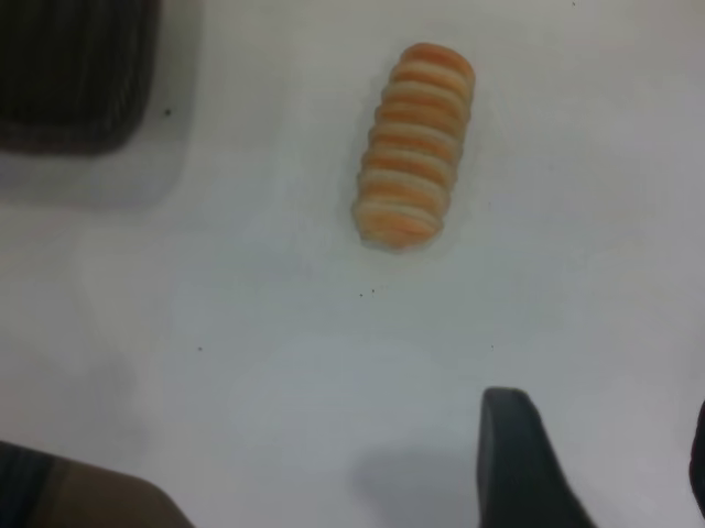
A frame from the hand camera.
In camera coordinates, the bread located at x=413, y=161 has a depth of 0.429 m.
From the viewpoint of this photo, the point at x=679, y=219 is 0.469 m away.
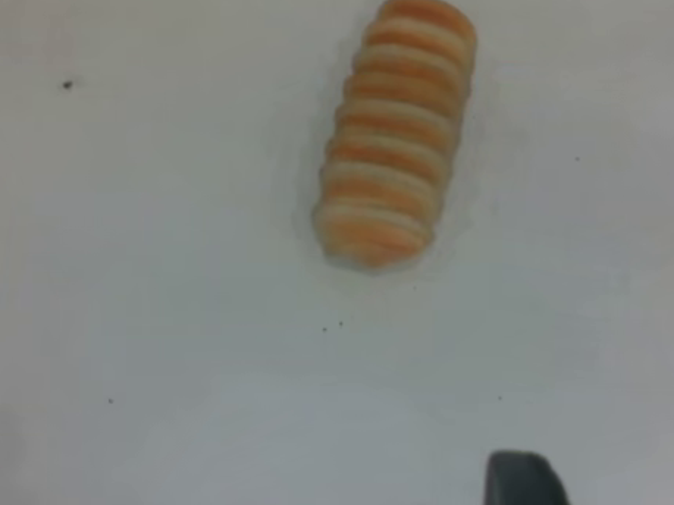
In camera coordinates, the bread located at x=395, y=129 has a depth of 0.439 m.
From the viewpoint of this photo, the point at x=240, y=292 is 0.450 m away.
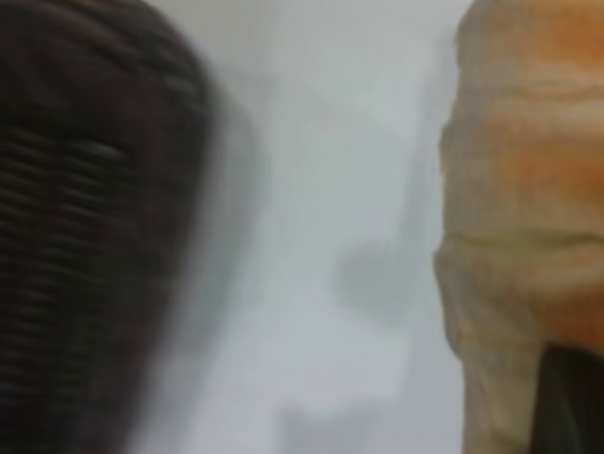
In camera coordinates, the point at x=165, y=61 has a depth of 0.318 m.
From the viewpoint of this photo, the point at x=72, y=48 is 0.316 m away.
